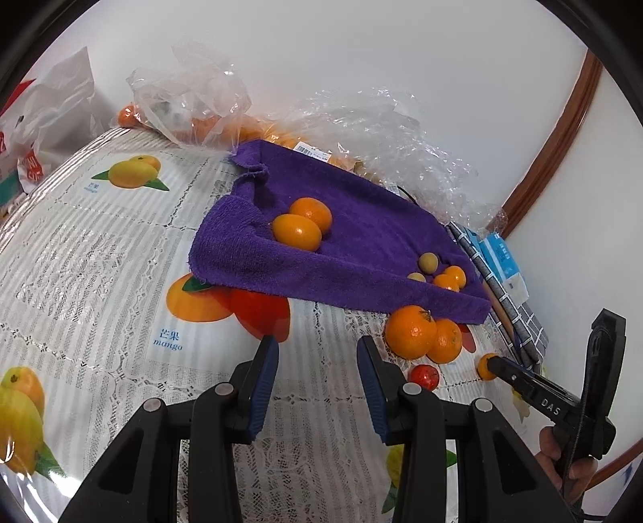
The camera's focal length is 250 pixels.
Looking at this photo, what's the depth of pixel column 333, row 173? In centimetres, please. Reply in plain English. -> From where the picture was taken, pixel column 333, row 173 is about 32.3 cm away.
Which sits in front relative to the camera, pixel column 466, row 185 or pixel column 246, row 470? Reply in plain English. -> When pixel column 466, row 185 and pixel column 246, row 470 are compared by distance to the camera, the closer is pixel column 246, row 470.
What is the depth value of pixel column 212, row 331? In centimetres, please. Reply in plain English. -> The distance from the camera to pixel column 212, row 331 is 13.2 cm.
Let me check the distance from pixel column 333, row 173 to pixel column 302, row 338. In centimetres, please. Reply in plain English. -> Measured point to point, pixel column 333, row 173 and pixel column 302, row 338 are 24.9 cm apart.
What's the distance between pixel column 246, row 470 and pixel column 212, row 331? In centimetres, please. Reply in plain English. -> Taking depth into account, pixel column 246, row 470 and pixel column 212, row 331 are 8.0 cm apart.
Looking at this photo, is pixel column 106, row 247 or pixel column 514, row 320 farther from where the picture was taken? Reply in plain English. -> Checking pixel column 106, row 247 against pixel column 514, row 320, the farther from the camera turns out to be pixel column 514, row 320.
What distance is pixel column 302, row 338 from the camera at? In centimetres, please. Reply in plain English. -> Pixel column 302, row 338 has a depth from the camera of 16.0 cm.
